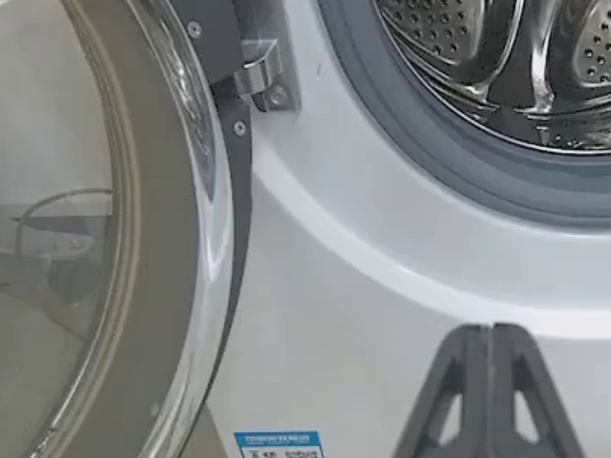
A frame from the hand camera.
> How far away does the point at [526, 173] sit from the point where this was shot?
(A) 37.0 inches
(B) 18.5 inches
(B)
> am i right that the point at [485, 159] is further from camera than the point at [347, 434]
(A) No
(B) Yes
(A)
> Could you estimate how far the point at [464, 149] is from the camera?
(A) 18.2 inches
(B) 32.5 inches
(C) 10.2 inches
(A)
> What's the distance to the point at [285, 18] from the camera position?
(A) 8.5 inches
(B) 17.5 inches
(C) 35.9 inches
(B)
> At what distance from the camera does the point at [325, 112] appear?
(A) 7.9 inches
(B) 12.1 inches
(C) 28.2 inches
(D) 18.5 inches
(D)
